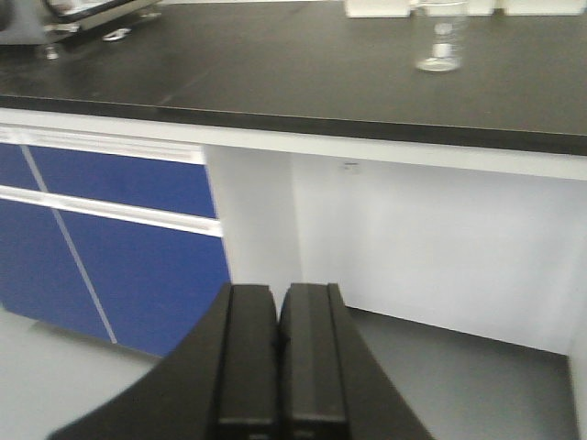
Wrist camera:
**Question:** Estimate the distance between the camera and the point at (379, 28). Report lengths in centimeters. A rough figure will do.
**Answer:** 89 centimeters

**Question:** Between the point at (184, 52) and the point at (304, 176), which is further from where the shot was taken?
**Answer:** the point at (304, 176)

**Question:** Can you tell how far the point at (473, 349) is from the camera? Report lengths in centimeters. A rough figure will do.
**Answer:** 112 centimeters

